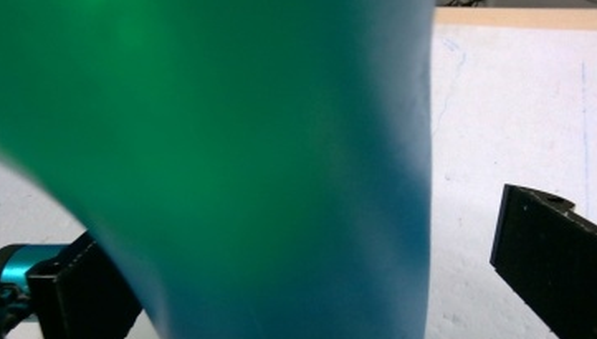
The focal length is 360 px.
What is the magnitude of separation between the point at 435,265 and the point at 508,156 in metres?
0.08

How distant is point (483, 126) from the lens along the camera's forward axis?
0.693 ft

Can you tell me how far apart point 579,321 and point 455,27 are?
291 mm

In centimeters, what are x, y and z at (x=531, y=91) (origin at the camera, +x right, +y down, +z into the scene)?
(14.5, -4.8, 22.8)

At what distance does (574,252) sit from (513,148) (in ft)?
0.46

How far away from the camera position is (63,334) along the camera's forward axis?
0.06 meters

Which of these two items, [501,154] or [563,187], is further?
[501,154]

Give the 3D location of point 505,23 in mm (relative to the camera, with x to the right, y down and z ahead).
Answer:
(176, -124, 311)

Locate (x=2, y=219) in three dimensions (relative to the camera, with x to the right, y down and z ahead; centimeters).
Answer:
(-18.6, 3.1, 21.8)

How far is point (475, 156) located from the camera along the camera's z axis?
7.66 inches

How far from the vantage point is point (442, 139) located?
208mm

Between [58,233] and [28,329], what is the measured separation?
5.8cm

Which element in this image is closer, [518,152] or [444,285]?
[444,285]

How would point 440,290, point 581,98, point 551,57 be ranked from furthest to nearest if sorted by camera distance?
1. point 551,57
2. point 581,98
3. point 440,290

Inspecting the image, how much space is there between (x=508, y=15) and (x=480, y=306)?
0.31 metres

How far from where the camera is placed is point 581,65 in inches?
9.45

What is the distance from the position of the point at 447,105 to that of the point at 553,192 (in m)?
0.08

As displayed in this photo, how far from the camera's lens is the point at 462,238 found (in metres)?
0.16

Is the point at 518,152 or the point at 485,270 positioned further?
the point at 518,152

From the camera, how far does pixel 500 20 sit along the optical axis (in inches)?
12.99

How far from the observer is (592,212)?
0.519 ft

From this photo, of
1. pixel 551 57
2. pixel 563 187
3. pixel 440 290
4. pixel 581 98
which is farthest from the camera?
pixel 551 57

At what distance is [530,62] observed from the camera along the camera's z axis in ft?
0.83
